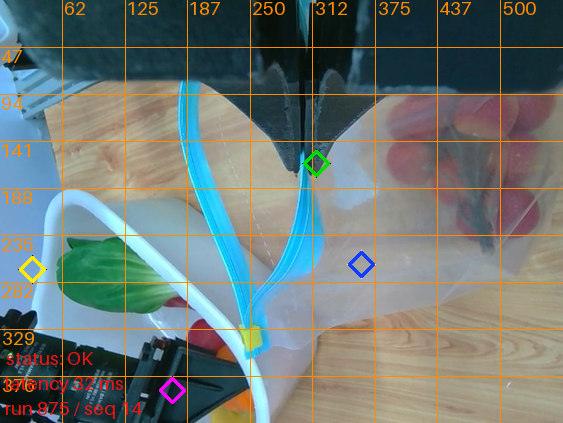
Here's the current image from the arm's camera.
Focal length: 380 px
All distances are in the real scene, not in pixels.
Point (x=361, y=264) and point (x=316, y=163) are 11.2 in apart.
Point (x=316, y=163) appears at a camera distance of 5.2 in.
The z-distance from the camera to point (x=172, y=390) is 12.3 in.
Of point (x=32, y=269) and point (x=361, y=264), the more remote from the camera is point (x=32, y=269).
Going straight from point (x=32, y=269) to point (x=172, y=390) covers 21.0 in.
